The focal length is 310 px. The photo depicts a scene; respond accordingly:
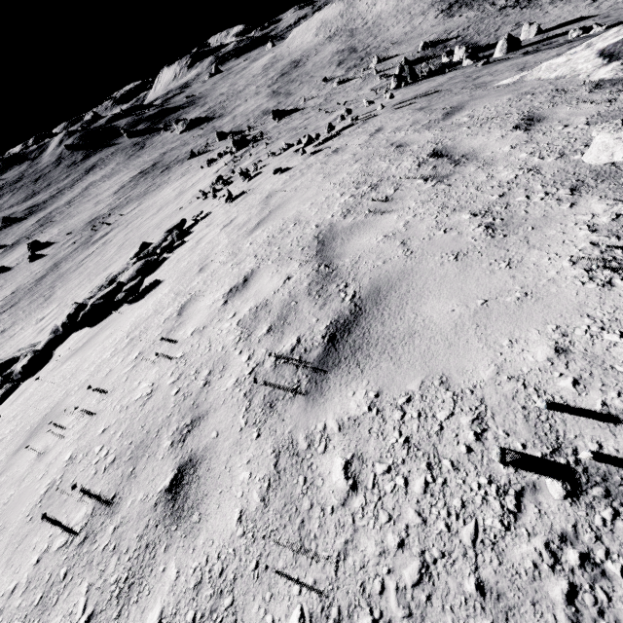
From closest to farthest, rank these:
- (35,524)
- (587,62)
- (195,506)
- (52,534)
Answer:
(195,506), (52,534), (35,524), (587,62)

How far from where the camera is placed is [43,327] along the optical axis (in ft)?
52.9

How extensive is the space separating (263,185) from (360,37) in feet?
278

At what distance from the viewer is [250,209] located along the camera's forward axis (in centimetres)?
727

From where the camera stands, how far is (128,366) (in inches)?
146

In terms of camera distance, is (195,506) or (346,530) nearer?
(346,530)

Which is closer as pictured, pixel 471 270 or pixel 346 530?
pixel 346 530

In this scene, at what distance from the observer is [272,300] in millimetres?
3172

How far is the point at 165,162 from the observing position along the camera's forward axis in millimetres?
53062

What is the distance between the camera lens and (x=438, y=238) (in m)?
2.66

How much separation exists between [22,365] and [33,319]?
54.8 ft

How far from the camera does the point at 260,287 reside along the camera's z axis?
3523 mm

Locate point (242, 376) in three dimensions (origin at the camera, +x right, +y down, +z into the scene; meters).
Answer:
(-0.54, 0.51, 2.45)

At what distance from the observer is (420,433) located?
149 centimetres

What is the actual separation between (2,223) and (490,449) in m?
93.3

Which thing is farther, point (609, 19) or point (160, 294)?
point (609, 19)

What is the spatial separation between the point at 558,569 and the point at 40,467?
152 inches

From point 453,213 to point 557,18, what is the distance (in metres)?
44.5

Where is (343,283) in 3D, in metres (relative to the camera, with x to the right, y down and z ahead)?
(0.28, -0.25, 2.79)

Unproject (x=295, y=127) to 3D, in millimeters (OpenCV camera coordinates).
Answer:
(-1510, -17340, 29281)

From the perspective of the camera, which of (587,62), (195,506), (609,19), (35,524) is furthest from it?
(609,19)

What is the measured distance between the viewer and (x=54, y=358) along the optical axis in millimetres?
6586

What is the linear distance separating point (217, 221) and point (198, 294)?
503 centimetres
